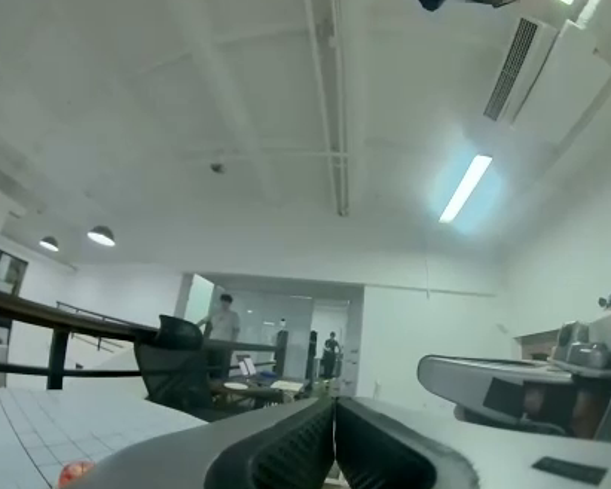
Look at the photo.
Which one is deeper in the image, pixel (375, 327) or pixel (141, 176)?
Pixel (141, 176).
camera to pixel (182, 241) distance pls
Roughly 13.9 ft.
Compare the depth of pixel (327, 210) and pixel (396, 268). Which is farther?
Pixel (327, 210).
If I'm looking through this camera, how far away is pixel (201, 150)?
Roughly 10.6 ft.
